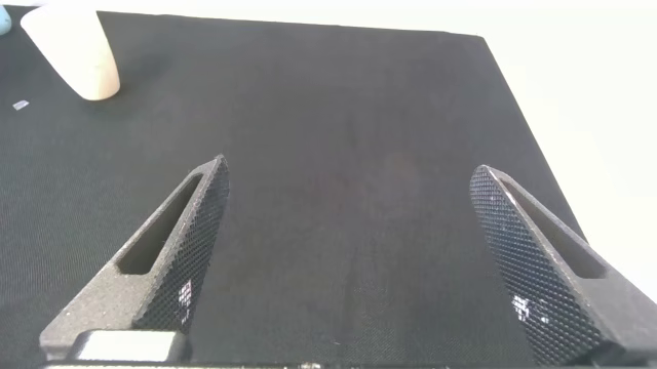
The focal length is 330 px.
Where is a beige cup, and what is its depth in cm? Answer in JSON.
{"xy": [72, 51], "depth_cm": 40.0}
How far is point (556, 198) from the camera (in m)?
0.397
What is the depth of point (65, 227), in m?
0.342
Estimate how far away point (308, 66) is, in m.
0.536
